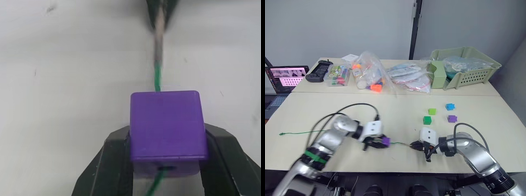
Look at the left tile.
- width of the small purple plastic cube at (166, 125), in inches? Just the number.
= 1.1
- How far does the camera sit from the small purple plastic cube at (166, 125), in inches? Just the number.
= 3.2
